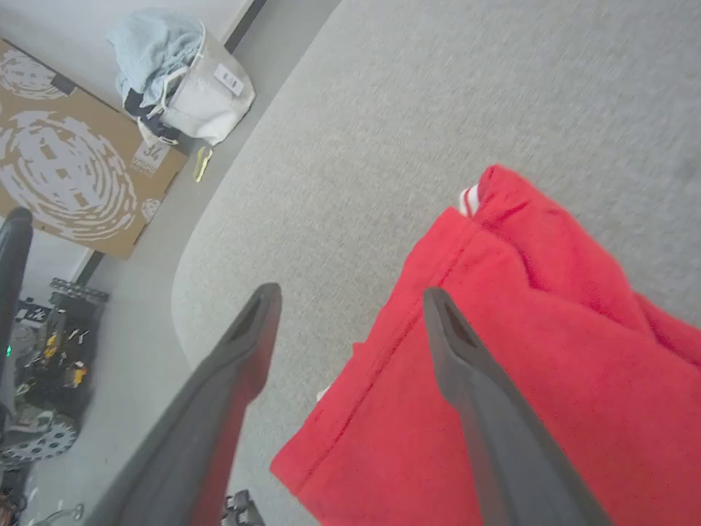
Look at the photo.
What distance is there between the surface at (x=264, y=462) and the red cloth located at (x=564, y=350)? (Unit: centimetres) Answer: 18.0 cm
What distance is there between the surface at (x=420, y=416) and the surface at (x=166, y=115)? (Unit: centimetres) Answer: 130.2 cm
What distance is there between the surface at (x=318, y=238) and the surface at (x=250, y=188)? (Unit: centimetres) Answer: 13.6 cm
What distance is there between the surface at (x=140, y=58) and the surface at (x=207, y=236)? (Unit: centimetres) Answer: 102.7 cm
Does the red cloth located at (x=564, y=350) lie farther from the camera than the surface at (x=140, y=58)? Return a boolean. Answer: false
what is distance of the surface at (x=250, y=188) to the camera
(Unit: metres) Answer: 0.350 m
